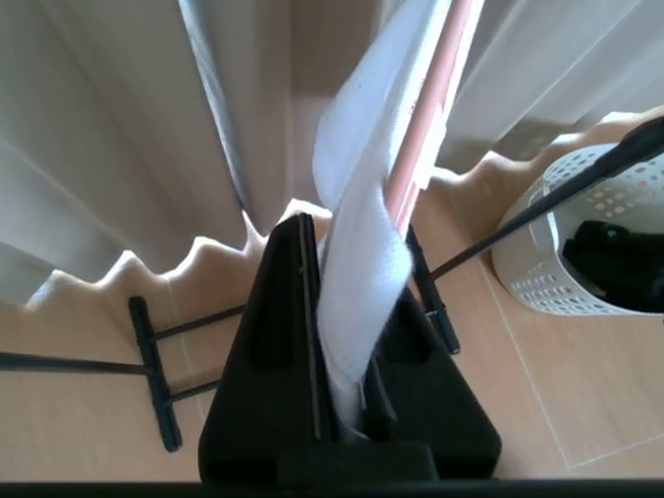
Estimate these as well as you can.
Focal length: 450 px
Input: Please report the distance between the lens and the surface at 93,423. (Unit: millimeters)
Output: I'd estimate 1105mm.
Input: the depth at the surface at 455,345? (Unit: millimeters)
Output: Looks like 1205mm.
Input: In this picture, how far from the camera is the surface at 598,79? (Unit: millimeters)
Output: The surface at 598,79 sits about 1051mm away.
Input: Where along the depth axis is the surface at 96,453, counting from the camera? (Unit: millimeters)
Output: Roughly 1083mm.
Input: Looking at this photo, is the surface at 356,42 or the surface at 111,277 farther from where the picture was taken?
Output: That would be the surface at 111,277.
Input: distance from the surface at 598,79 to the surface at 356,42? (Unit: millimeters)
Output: About 704mm.
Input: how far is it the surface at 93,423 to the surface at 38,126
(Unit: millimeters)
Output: Looks like 859mm.
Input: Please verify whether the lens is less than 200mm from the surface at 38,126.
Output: No.
